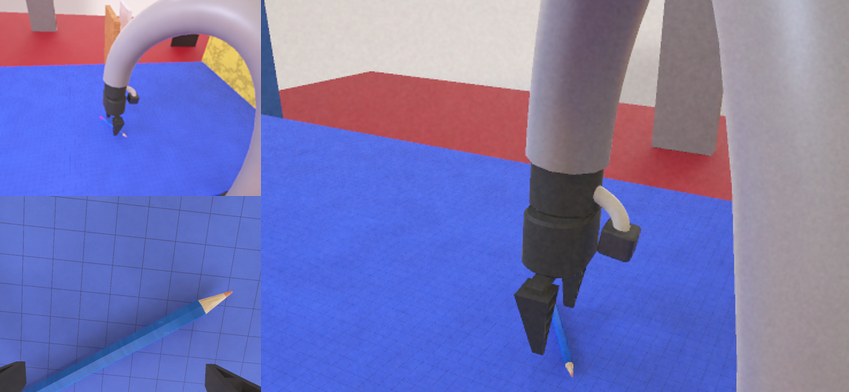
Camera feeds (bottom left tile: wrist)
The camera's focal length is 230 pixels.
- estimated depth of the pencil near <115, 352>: 10.7 cm
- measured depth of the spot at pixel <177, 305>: 11.0 cm
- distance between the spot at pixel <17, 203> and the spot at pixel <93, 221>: 3.4 cm
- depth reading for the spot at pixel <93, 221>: 10.3 cm
